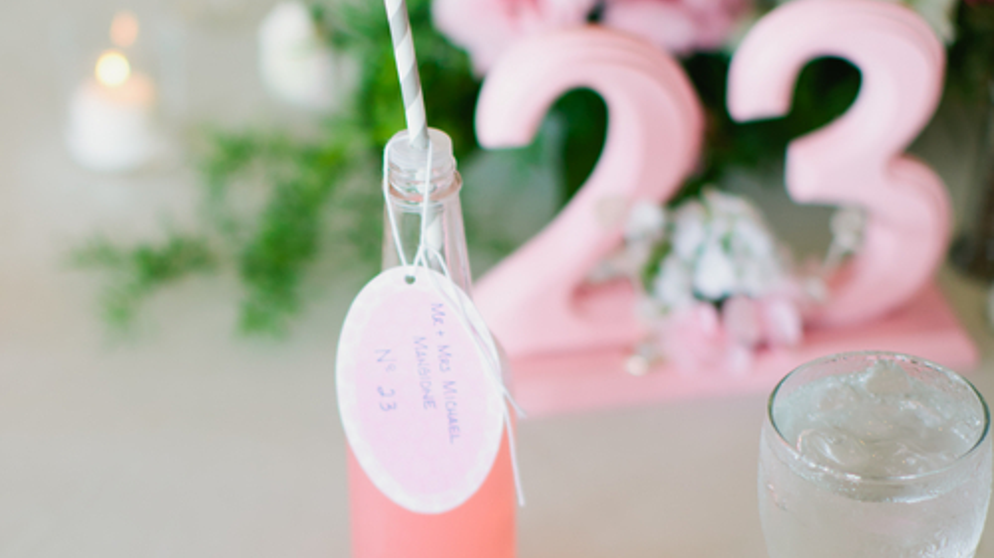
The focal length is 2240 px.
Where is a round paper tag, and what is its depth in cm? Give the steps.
Position in the image: (418, 394)
Edges: (390, 271), (444, 513)
Apparent size = sqrt((444 - 390)^2 + (513 - 271)^2) = 248 px
Actual size ≈ 8.0 cm
Distance from the camera = focal length * actual size / apparent size = 2240 * 8.0 / 248 = 72.3 cm
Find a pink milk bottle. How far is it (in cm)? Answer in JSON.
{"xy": [460, 543], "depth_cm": 75.6}
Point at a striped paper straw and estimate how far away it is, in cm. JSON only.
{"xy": [404, 52], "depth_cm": 66.6}
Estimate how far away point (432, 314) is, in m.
0.70
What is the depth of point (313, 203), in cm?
101.2
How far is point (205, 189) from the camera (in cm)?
106.3
